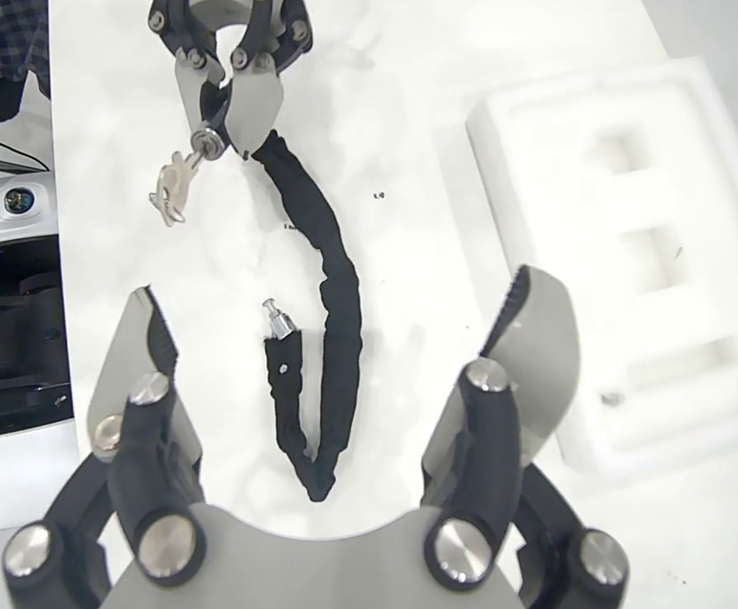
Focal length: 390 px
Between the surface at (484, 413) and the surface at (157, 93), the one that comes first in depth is the surface at (484, 413).
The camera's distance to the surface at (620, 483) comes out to 33.2 cm.
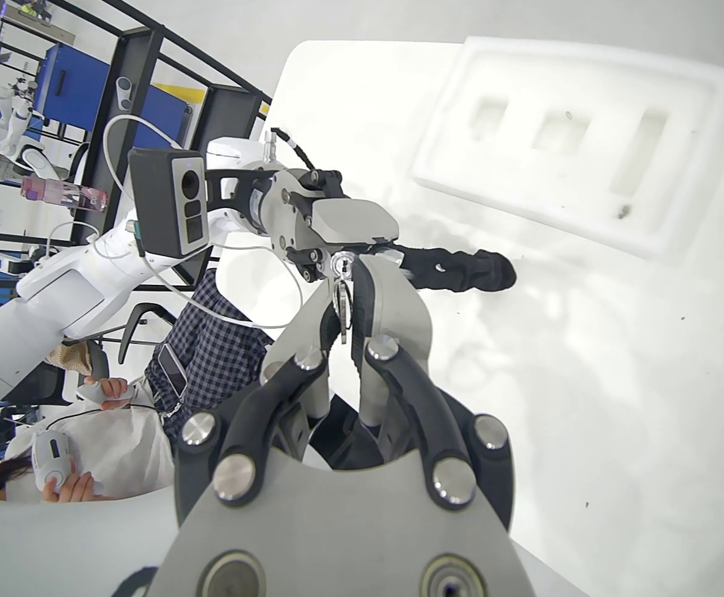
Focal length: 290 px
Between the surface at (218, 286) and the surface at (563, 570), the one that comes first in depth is the surface at (563, 570).
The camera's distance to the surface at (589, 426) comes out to 34.7 cm.
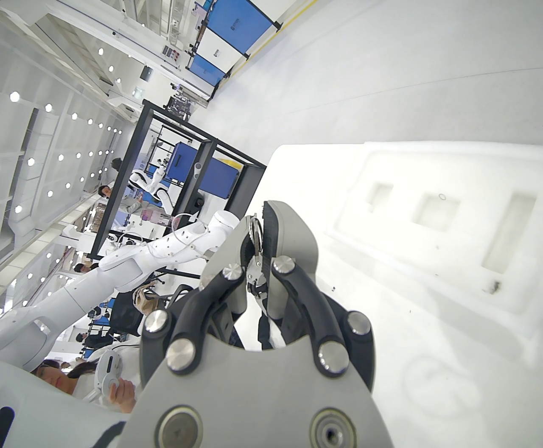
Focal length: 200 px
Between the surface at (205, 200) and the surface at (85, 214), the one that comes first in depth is the surface at (205, 200).
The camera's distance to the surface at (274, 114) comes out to 220.1 cm.
